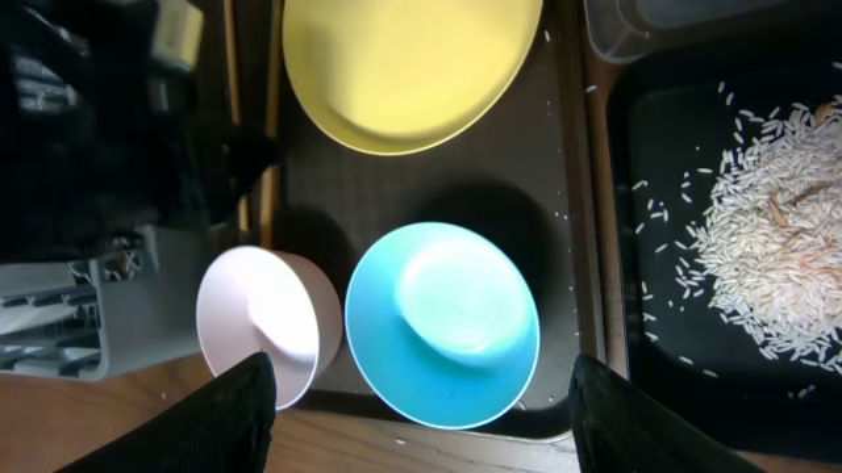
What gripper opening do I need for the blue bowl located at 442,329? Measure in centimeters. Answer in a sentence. Side to side, the width of the blue bowl located at 442,329 is about 11.3 cm.
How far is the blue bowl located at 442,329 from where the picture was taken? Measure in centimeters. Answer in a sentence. The blue bowl located at 442,329 appears at a camera distance of 28.5 cm.
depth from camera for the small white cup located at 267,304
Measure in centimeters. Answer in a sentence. In camera coordinates, the small white cup located at 267,304 has a depth of 35.0 cm.
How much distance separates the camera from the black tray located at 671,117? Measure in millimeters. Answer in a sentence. The black tray located at 671,117 lies at roughly 229 mm from the camera.
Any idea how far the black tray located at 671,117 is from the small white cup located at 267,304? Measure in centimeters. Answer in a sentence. The 3D distance between the black tray located at 671,117 and the small white cup located at 267,304 comes to 31.1 cm.
